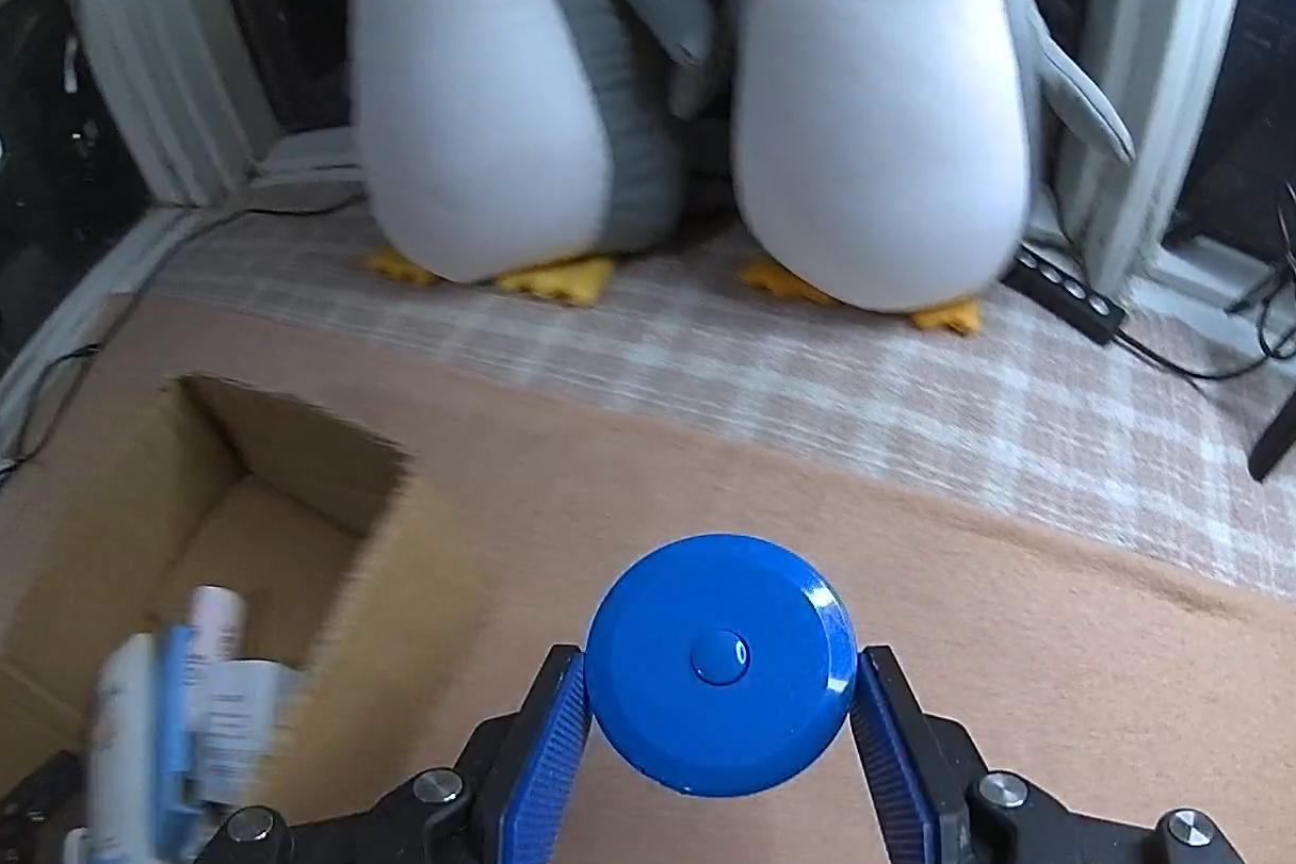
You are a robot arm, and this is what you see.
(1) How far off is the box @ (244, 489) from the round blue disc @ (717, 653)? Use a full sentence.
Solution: The distance separating the round blue disc @ (717, 653) and the box @ (244, 489) is roughly 24.4cm.
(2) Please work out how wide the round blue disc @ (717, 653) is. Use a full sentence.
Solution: The round blue disc @ (717, 653) has a width of 4.7cm.
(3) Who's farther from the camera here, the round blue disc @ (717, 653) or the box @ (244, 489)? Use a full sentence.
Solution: Ranking the round blue disc @ (717, 653) and the box @ (244, 489) by depth, the farther comes out as the box.
